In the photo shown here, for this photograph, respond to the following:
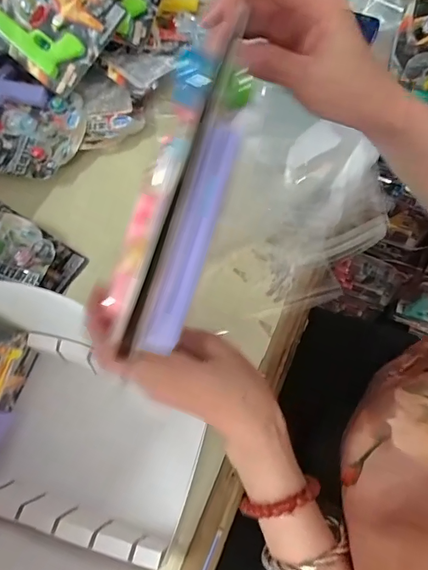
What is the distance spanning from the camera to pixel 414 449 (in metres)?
0.264

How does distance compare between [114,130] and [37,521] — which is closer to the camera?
[37,521]

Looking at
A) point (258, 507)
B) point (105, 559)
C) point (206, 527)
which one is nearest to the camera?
point (258, 507)

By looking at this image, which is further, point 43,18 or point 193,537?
point 43,18

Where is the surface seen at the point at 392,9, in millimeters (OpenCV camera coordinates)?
(255, -397, 564)

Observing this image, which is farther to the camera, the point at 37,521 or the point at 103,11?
the point at 103,11

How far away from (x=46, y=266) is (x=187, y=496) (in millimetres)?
288

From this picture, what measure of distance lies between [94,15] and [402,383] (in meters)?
0.553

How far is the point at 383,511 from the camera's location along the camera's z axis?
250 millimetres

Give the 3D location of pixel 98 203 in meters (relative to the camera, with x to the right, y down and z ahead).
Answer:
(-0.156, -0.110, 0.531)

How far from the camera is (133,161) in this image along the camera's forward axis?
1.785ft

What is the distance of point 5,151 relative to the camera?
1.672 ft

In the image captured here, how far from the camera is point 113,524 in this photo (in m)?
0.378

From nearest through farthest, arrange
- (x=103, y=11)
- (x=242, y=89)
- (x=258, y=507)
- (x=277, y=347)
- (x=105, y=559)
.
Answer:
(x=242, y=89)
(x=258, y=507)
(x=105, y=559)
(x=277, y=347)
(x=103, y=11)

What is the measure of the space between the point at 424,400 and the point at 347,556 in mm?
110

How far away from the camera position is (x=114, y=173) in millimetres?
537

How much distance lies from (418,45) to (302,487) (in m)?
0.414

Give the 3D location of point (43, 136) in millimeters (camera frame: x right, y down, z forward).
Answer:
(-225, -196, 517)

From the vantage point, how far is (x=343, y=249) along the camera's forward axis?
1.441ft

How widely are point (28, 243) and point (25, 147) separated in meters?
0.140

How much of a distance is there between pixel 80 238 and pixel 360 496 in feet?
1.369

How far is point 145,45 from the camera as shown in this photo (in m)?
0.539

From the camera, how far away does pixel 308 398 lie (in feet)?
2.502
